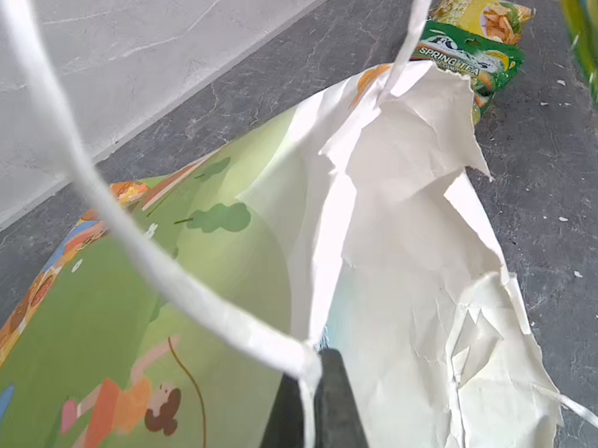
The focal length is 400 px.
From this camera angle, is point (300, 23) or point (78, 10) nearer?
point (78, 10)

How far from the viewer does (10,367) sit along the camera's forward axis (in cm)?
18.2

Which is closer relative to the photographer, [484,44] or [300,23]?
[484,44]

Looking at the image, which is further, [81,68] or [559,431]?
[81,68]

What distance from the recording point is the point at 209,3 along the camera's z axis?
0.51m

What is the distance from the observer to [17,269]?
1.327 feet

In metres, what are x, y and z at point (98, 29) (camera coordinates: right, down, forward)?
(-0.227, -0.207, 0.429)

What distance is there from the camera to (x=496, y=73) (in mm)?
413

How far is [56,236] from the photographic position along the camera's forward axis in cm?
42.1

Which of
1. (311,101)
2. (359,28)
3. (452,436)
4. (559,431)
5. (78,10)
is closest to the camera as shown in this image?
(311,101)

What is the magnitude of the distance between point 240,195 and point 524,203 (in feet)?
1.02

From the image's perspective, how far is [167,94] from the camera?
52.6 cm

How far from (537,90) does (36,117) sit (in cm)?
57.0

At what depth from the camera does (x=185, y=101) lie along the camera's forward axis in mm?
517

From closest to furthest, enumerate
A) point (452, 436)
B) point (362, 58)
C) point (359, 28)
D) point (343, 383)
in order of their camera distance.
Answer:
point (343, 383) → point (452, 436) → point (362, 58) → point (359, 28)

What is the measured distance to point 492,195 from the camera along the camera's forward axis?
1.215 feet

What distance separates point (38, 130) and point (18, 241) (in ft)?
0.37

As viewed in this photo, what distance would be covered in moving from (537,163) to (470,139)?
0.935 feet

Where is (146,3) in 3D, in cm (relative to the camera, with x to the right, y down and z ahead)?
(-18.4, -25.0, 45.2)

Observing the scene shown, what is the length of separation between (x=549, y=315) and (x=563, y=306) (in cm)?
1.4

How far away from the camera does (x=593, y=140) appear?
0.39m

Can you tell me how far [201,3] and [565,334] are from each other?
0.52 meters

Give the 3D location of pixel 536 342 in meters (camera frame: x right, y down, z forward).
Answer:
(0.172, 0.078, 0.295)
